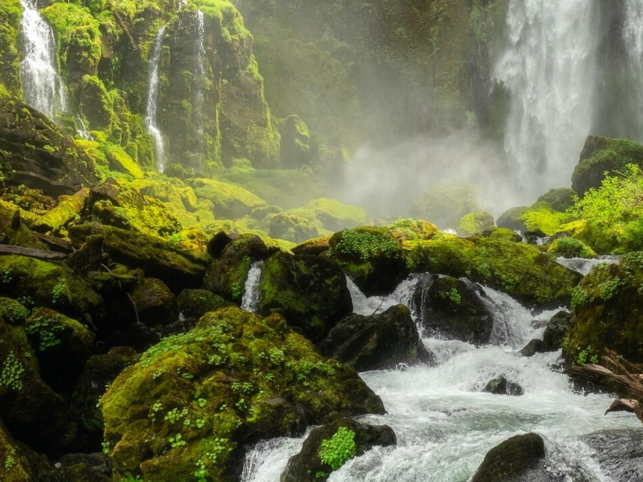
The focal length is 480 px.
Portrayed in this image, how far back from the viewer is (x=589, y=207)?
69.0ft

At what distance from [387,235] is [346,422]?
9.32 meters

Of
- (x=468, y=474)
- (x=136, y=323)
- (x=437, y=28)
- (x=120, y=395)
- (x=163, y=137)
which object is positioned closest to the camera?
(x=468, y=474)

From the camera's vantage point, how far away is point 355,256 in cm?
1469

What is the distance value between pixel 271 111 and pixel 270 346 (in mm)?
50202

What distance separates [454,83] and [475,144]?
799 cm

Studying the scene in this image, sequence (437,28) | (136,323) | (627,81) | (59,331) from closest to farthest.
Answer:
(59,331) < (136,323) < (627,81) < (437,28)

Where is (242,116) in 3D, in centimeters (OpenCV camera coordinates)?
(-813, -1278, 4920)

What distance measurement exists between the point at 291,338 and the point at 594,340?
5.85 metres

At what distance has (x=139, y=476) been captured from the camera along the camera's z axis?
6.16 metres

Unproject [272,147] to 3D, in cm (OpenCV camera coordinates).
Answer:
(-523, -1012, 5168)

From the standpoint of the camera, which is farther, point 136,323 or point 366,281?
point 366,281

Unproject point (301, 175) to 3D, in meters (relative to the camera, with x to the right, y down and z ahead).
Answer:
(-2.12, -6.93, 50.05)

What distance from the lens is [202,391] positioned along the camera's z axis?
7190mm

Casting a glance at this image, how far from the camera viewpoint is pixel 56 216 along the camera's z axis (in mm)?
16195

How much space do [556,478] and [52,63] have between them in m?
40.6

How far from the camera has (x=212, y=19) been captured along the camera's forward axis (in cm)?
4583

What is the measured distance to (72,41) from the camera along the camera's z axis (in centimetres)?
3579

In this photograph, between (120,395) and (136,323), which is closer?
(120,395)

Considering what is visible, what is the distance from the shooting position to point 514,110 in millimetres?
45428

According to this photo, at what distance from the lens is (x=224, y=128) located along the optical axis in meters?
48.6

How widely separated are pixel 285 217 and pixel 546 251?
2034 cm
